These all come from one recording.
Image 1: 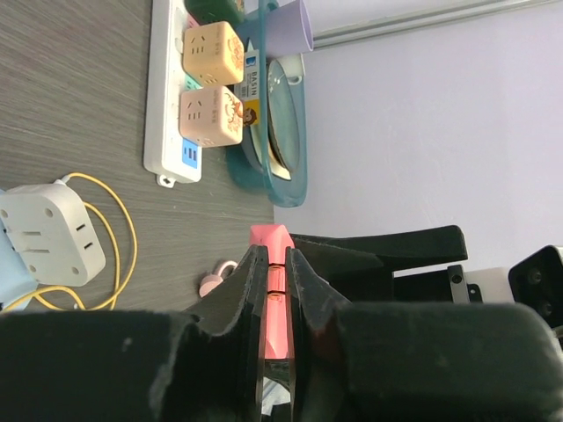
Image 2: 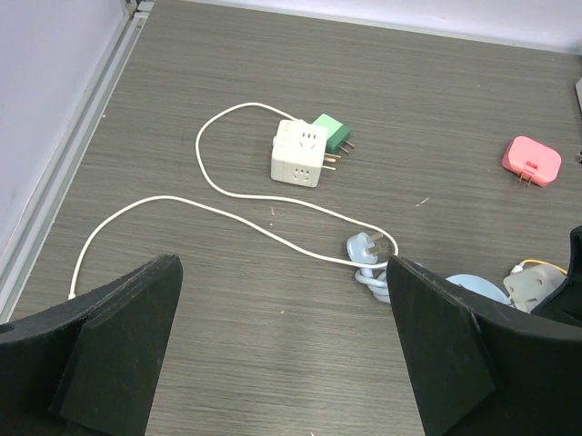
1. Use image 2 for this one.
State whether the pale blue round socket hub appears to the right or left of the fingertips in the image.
right
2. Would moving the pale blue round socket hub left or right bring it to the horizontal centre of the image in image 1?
right
